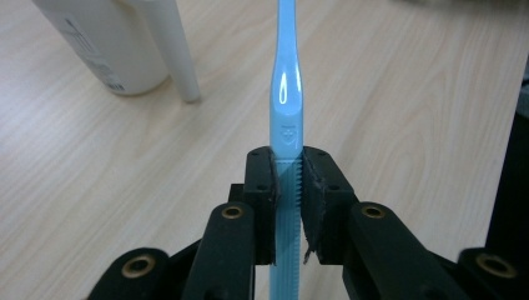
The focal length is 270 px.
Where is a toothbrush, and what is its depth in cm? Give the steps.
Location: (286, 125)
Opposite edges: (272, 150), (301, 150)
Apparent span = 301 - 272 = 29 px
Real span ≈ 1.0 cm
Distance = focal length × real span / apparent span = 270 × 1.0 / 29 = 9.3 cm
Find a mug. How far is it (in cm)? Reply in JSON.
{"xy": [112, 43], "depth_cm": 19.0}
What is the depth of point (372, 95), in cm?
23.5
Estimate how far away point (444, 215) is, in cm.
18.4
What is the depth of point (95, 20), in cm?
17.3
